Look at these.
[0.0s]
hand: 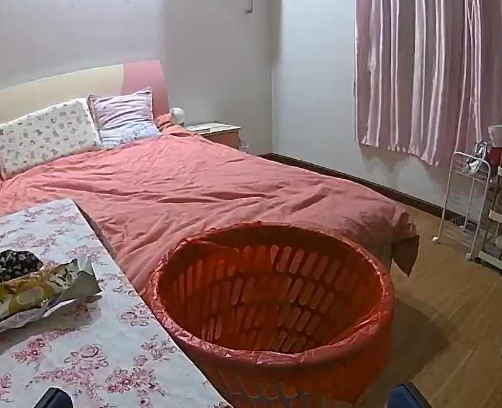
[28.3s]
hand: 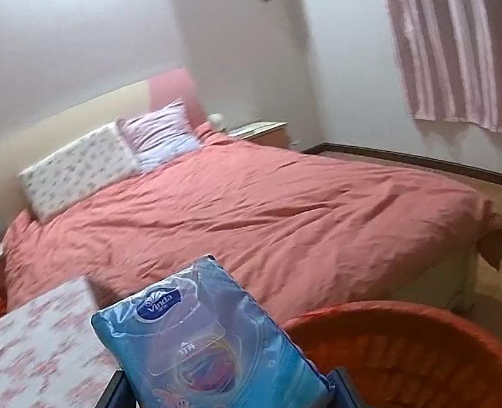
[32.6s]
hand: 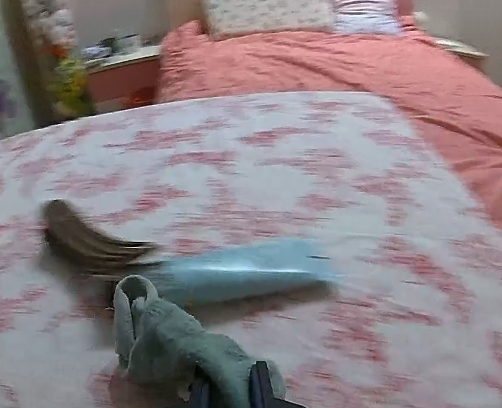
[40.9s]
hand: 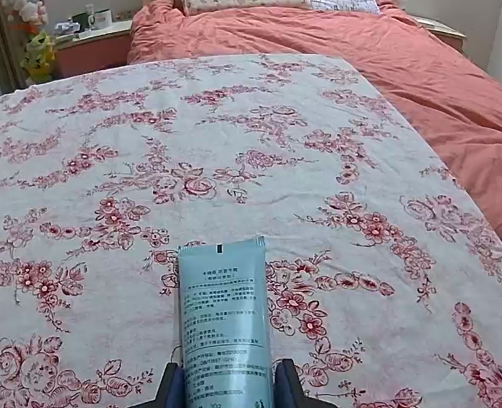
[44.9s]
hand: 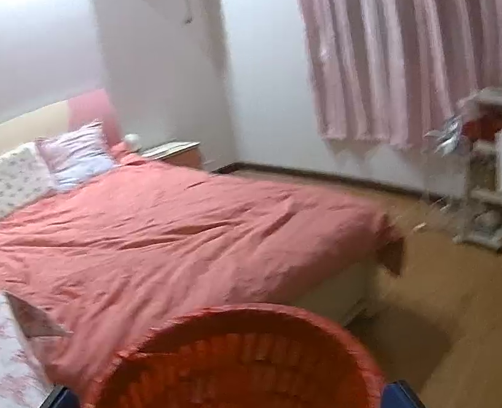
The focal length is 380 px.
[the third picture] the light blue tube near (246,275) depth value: 0.2 meters
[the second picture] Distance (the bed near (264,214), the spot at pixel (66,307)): 0.8 meters
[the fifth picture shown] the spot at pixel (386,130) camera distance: 2.3 meters
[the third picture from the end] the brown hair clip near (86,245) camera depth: 0.2 meters
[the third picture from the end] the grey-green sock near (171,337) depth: 0.1 meters
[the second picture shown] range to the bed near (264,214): 1.2 meters
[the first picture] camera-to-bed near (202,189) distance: 1.4 meters
